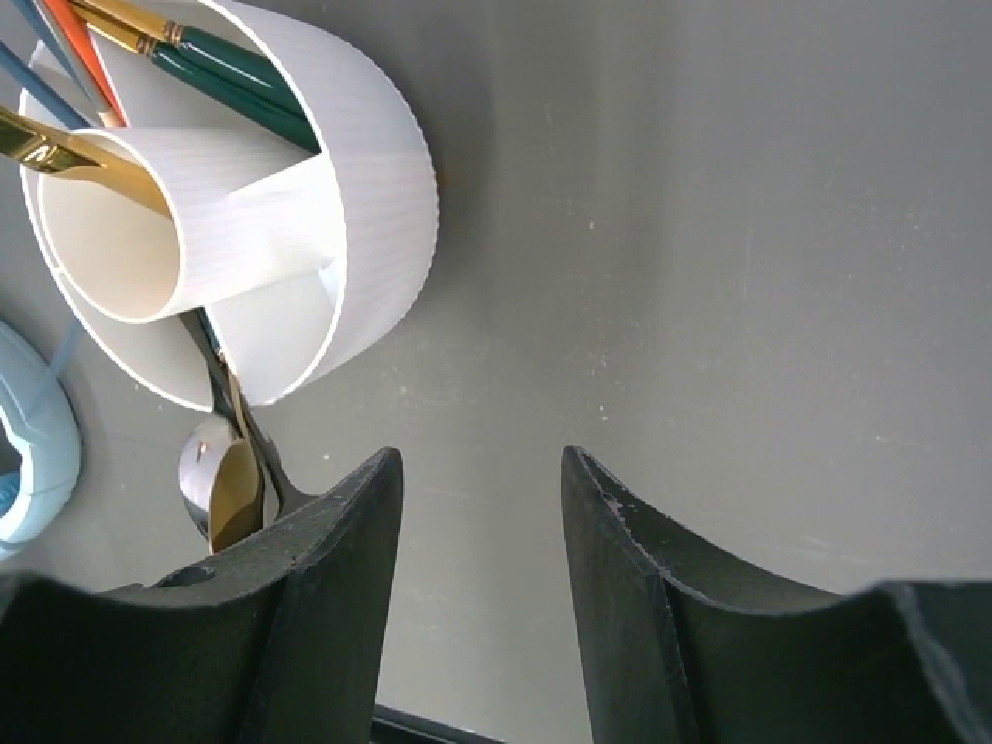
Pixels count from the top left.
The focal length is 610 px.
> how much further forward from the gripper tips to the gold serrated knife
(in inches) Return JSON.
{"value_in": 3.6}
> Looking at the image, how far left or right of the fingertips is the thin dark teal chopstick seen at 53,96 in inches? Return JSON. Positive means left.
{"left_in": 6.1}
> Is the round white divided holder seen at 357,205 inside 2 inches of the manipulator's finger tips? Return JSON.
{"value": false}
